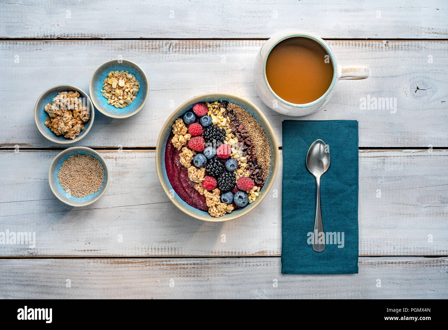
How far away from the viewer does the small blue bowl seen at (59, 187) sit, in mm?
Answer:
It's about 564 mm away.
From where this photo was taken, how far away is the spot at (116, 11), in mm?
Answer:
577 mm or so.
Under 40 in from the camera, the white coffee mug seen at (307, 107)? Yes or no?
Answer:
Yes
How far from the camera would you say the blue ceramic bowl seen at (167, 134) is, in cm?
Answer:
Maybe 53.8 cm.
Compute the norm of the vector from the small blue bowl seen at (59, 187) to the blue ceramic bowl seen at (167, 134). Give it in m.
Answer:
About 0.159 m.
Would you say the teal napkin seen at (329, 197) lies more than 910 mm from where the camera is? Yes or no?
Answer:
No
